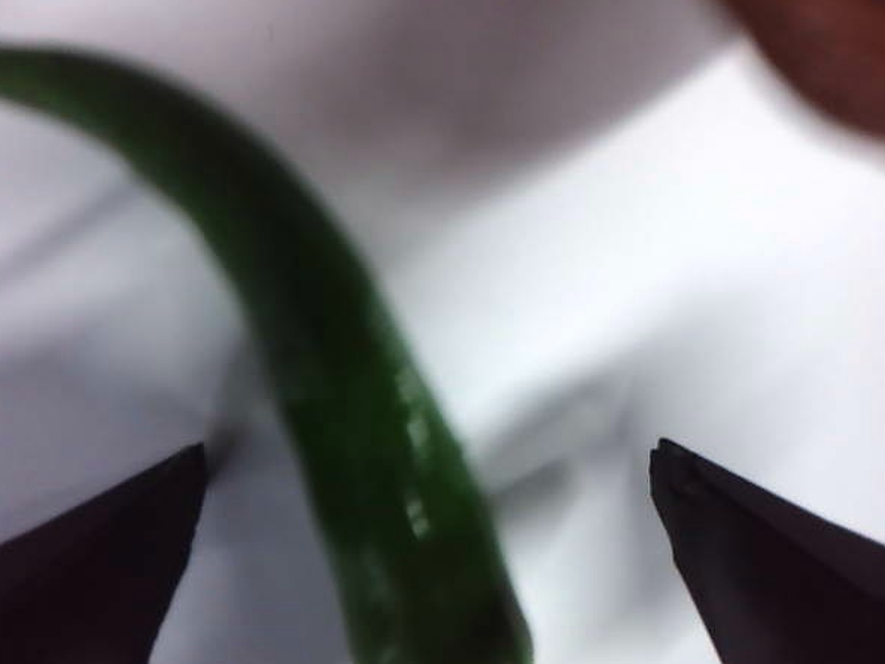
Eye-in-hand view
What movement along the gripper's own three axes takes its tips to the cucumber near (x=346, y=402)? In centimetres, please. Count left and up and forward as positive. (+1.5, +1.7, -0.6)
